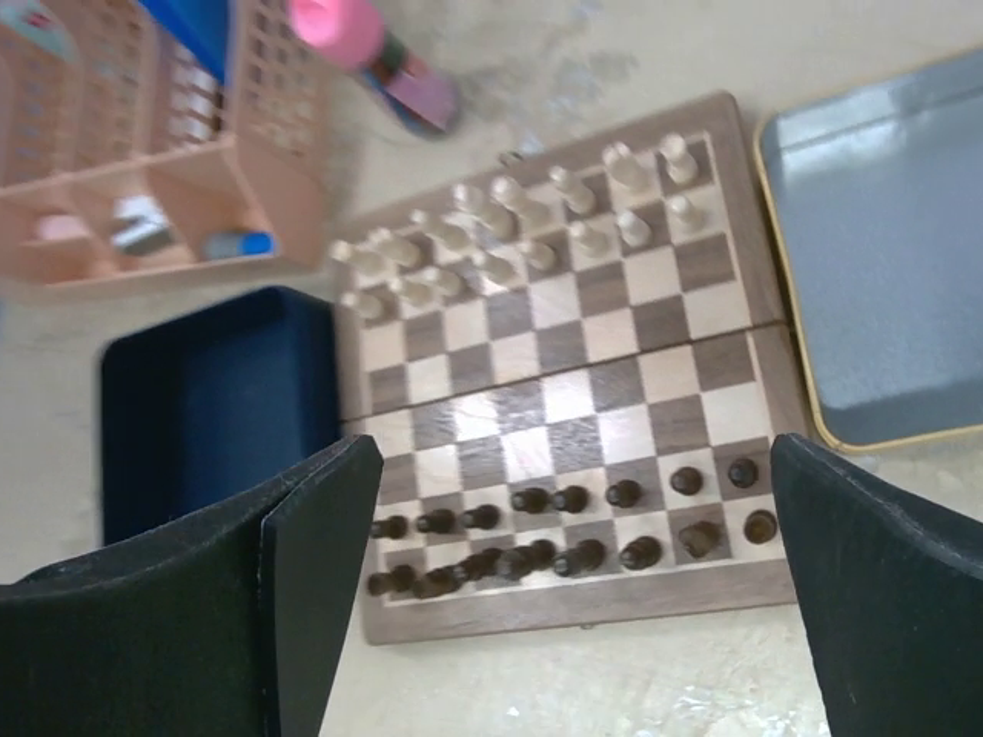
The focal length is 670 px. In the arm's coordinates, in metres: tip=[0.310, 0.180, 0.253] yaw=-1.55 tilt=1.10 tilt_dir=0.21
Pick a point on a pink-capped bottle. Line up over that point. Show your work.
Pink-capped bottle: pixel (375, 52)
Spot straight below the gripper: (722, 476)
Offset right in the image ≈ -0.185 m
Offset up in the image ≈ 0.248 m
Image right, in the arm's axes = (cos(yaw), sin(yaw)) = (cos(-1.55), sin(-1.55)) = (0.021, -1.000)
Image up, in the arm's axes = (-sin(yaw), cos(yaw)) = (1.000, 0.021)
Move = offset right × image right + offset up × image up = -0.185 × (0.021, -1.000) + 0.248 × (1.000, 0.021) = (0.244, 0.190) m
New position = tip + move = (0.310, 0.180) + (0.244, 0.190) = (0.554, 0.370) m
Distance to move = √(0.244² + 0.190²) = 0.309 m
Lined up before the move (within 0.02 m)? 0.309 ≥ 0.02, so no
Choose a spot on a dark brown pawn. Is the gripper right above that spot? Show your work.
Dark brown pawn: pixel (579, 559)
Spot straight below the gripper: (722, 476)
Offset right in the image ≈ -0.077 m
Offset up in the image ≈ -0.045 m
Image right, in the arm's axes = (cos(yaw), sin(yaw)) = (cos(-1.55), sin(-1.55)) = (0.021, -1.000)
Image up, in the arm's axes = (-sin(yaw), cos(yaw)) = (1.000, 0.021)
Move = offset right × image right + offset up × image up = -0.077 × (0.021, -1.000) + (-0.045) × (1.000, 0.021) = (-0.047, 0.076) m
New position = tip + move = (0.310, 0.180) + (-0.047, 0.076) = (0.263, 0.256) m
Distance to move = √((-0.047)² + 0.076²) = 0.089 m
Lined up (within 0.02 m)? 0.089 ≥ 0.02, so no
